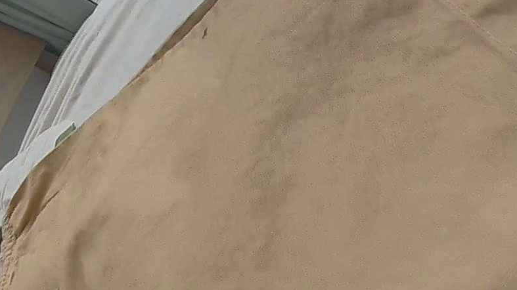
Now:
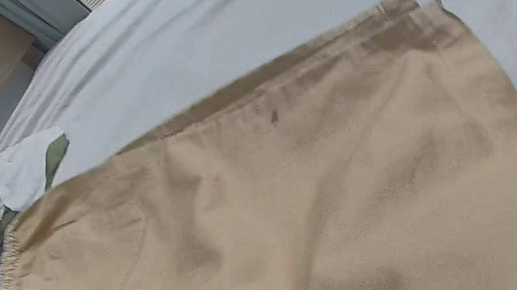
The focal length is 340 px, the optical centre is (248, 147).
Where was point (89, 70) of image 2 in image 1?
[95, 56]
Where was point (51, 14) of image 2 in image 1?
[60, 16]
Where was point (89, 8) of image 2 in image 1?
[95, 3]
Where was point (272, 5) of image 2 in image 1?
out of view
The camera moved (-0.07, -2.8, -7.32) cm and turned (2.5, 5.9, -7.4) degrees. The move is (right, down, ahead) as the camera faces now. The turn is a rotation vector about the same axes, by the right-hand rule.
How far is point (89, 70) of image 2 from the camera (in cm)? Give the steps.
In image 1: (95, 56)
Lens distortion: too large to triangulate
Depth by eye: about 63.5 cm
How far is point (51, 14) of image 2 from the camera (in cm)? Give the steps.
In image 1: (60, 16)
Lens distortion: too large to triangulate
Depth by eye: about 116.5 cm
